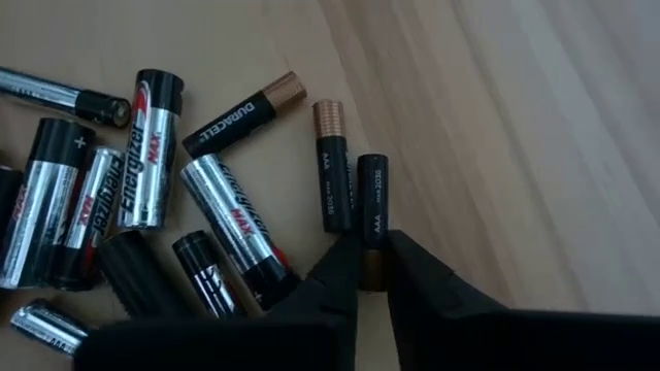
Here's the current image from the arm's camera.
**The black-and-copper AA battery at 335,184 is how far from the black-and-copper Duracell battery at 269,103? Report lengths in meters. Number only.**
0.034

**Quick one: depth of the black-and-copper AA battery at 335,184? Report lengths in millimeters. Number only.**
105

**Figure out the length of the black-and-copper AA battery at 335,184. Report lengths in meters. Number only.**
0.043

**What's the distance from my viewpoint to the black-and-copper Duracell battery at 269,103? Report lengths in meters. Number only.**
0.108

